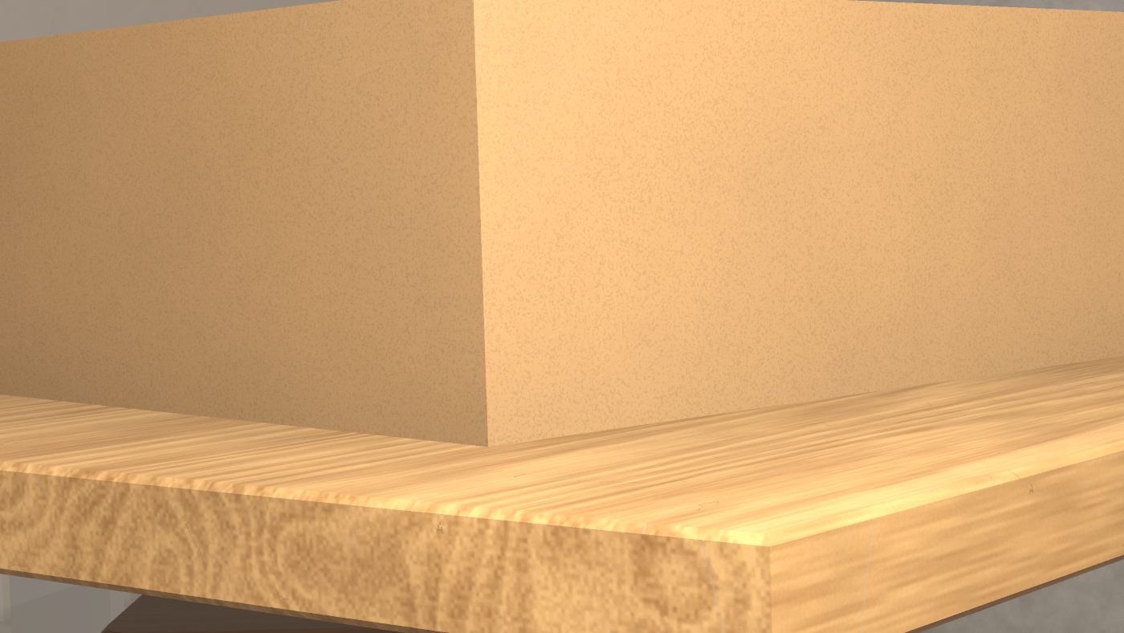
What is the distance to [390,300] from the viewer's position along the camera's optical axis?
611 mm

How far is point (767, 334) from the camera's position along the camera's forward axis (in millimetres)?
659

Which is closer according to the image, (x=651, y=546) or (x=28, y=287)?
(x=651, y=546)

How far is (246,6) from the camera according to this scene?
4.87m

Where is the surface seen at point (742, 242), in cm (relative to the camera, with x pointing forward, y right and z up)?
(65.0, 5.2, 2.2)

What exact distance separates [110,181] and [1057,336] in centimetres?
31.9

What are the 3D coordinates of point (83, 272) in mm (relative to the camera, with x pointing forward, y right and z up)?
(727, -155, 14)

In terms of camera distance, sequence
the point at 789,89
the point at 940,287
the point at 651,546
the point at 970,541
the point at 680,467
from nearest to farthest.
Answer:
the point at 651,546
the point at 970,541
the point at 680,467
the point at 789,89
the point at 940,287

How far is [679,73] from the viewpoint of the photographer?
0.63 metres

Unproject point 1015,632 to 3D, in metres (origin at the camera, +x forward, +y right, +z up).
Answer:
(3.975, 0.804, -0.560)

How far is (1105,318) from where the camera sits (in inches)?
30.66

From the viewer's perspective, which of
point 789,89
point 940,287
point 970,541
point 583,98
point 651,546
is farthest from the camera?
point 940,287

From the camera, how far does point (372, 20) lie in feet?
2.00

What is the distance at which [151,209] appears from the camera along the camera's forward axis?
27.35 inches

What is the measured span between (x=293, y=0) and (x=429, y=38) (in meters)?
4.45

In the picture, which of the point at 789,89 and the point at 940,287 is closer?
the point at 789,89

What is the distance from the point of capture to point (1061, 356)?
76.1 cm

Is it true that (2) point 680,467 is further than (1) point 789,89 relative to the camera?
No

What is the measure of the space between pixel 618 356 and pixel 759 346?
0.06 meters

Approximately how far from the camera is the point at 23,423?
2.218ft

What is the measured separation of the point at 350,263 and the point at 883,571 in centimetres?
21.2

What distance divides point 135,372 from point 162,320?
2.4cm

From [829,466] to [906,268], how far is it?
18.6 centimetres
